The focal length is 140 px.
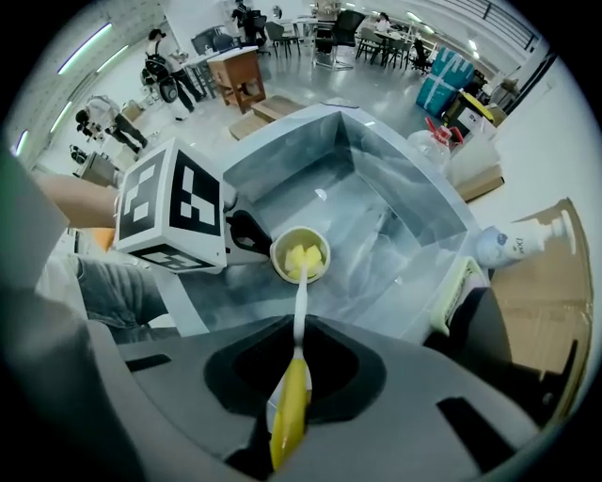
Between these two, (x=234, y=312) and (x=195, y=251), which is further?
(x=234, y=312)

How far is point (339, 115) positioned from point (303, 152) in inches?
4.39

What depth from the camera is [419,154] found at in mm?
191

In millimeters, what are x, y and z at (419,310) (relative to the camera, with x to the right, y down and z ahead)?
(157, 86, 143)

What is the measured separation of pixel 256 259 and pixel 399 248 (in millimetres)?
307

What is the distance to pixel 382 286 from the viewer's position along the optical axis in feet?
0.901

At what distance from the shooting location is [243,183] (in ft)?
0.782

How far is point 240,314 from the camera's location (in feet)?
0.868

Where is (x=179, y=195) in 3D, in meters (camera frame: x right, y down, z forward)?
(-0.072, -0.030, 0.067)

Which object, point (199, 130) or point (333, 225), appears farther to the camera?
point (199, 130)

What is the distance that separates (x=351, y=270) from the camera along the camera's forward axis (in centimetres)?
28.2

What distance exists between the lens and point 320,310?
268 millimetres

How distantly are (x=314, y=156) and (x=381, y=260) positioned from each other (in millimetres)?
287

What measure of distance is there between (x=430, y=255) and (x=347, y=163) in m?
0.287

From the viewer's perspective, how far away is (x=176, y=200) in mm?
65

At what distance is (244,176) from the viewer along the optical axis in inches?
8.93

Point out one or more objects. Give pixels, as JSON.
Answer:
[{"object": "brush", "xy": [299, 302]}]

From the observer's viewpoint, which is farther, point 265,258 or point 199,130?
point 199,130
